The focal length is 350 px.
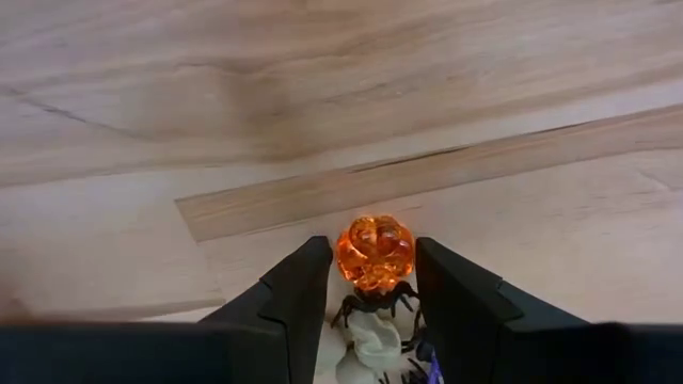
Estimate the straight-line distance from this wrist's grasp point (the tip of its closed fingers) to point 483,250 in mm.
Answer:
36

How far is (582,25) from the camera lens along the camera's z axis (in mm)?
78

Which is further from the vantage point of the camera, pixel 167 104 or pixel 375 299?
pixel 375 299

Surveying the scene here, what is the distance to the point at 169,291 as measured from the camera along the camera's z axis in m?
0.112

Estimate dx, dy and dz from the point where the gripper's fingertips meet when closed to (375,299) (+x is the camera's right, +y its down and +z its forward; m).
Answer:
(0.000, 0.014, 0.000)

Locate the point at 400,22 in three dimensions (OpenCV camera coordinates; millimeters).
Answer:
(12, -38, 75)

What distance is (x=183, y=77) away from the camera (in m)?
0.077

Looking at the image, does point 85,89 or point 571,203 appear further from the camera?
point 571,203

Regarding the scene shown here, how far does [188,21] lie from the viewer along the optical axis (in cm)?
7.2

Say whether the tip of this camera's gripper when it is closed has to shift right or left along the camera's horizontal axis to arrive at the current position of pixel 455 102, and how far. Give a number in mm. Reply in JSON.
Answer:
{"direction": "right", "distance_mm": 18}

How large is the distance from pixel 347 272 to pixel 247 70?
0.060 m

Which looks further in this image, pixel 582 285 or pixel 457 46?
pixel 582 285

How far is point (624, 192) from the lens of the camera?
0.105 metres

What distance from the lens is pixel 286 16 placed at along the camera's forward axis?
2.86 inches

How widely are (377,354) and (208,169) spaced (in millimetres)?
81

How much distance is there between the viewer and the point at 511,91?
0.279 ft

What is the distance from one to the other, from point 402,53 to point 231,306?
0.212 feet

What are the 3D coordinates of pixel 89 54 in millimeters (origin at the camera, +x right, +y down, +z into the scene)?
(-55, -30, 74)

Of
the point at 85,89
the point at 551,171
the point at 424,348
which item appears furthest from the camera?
the point at 424,348

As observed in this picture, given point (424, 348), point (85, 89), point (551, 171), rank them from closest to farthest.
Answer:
point (85, 89)
point (551, 171)
point (424, 348)

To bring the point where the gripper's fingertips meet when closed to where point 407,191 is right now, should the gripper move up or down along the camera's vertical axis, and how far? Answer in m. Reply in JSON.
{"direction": "up", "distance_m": 0.020}

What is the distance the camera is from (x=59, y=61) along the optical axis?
0.074 metres

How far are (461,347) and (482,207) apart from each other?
4.5 cm

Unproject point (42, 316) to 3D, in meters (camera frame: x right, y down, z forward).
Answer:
(-0.100, 0.040, 0.113)

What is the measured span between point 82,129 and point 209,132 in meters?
0.030

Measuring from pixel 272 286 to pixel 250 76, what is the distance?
0.154 ft

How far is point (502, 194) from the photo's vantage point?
0.101 m
